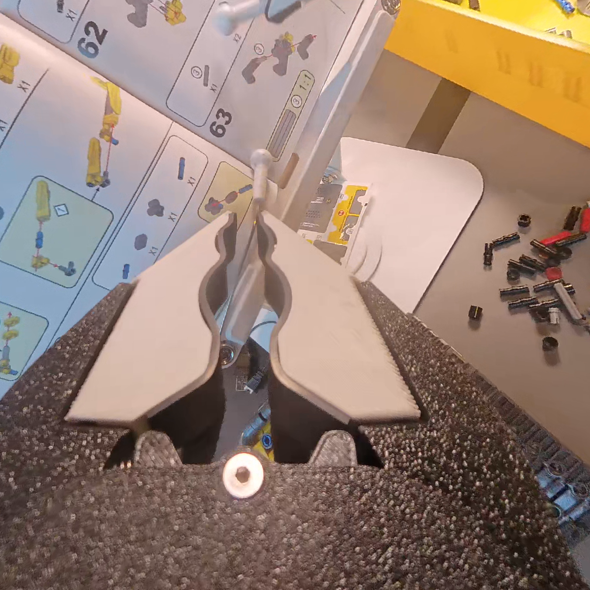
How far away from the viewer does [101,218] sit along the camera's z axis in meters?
0.13

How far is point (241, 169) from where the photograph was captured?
0.15 meters

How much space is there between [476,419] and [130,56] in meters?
0.17

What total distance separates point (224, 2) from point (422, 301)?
23.8cm

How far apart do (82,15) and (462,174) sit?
0.920ft

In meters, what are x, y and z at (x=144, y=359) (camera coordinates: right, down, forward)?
(-0.032, 0.013, 0.073)

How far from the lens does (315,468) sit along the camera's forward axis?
58mm

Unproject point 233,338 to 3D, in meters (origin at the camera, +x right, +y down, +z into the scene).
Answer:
(-0.029, 0.018, 0.160)

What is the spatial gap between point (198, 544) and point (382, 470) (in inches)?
1.10

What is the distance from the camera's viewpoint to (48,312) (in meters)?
0.13

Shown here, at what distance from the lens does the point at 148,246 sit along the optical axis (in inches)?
5.40

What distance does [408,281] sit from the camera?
0.967 feet

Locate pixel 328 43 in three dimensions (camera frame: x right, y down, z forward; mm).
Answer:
(17, -128, 167)

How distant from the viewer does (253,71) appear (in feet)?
0.50

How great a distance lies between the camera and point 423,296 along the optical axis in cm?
29.0

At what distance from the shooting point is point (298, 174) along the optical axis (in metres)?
0.16
